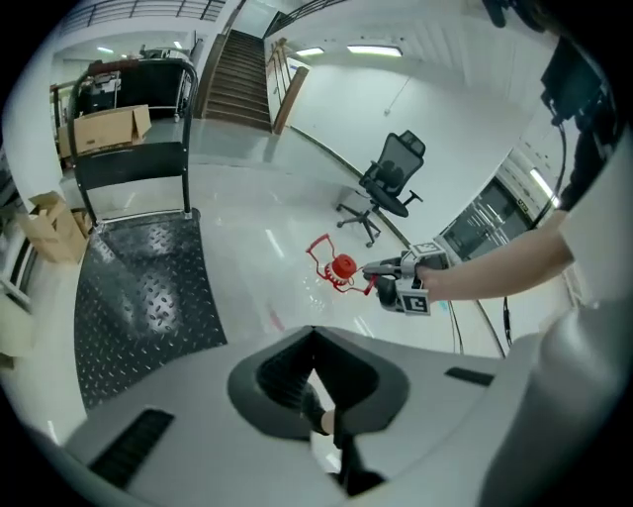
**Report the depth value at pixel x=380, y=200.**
125.3 centimeters.

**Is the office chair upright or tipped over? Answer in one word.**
Upright

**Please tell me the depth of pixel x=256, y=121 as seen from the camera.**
202.9 centimeters.

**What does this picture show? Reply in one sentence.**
A fisheye view of a bright indoor space with a glossy floor, where a person's arm holds a device gripping a red object, with a black platform cart, cardboard boxes, a chair and a staircase around.

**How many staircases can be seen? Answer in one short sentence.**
There is one staircase.

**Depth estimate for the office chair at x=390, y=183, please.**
152.2 centimeters.

